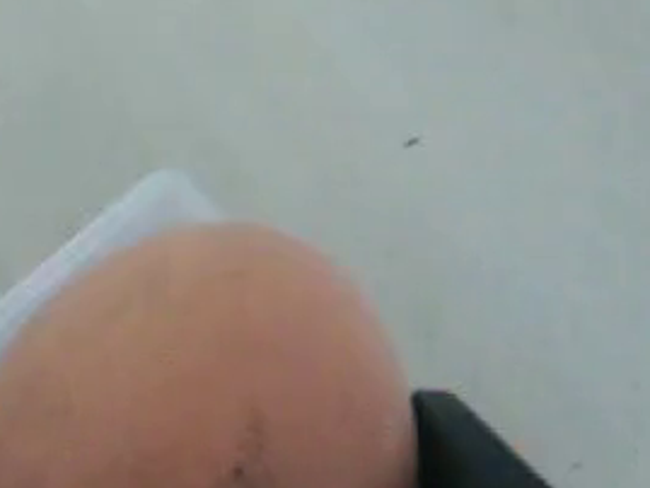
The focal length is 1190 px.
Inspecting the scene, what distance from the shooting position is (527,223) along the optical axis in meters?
0.425

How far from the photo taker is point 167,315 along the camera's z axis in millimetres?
107

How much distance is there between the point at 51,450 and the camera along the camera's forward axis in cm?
9.9

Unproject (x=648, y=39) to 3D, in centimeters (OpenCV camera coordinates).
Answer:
(11.9, -7.7, 46.1)

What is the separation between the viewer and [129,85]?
42.0 centimetres

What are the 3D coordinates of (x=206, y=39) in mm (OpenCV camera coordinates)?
(-43, -75, 432)

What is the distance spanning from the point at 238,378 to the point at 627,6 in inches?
15.53

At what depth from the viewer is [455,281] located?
0.412m

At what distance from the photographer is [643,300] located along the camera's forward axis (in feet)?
1.380

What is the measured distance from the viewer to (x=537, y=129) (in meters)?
0.439

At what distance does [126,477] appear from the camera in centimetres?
9.7

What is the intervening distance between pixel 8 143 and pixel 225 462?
0.326 metres

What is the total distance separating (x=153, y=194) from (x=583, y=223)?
14.9 centimetres

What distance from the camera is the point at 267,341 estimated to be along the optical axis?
108mm

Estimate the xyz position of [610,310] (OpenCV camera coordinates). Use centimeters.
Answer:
(9.4, 2.1, 41.7)

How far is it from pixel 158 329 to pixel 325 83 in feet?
1.098

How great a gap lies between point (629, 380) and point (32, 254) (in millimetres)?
200
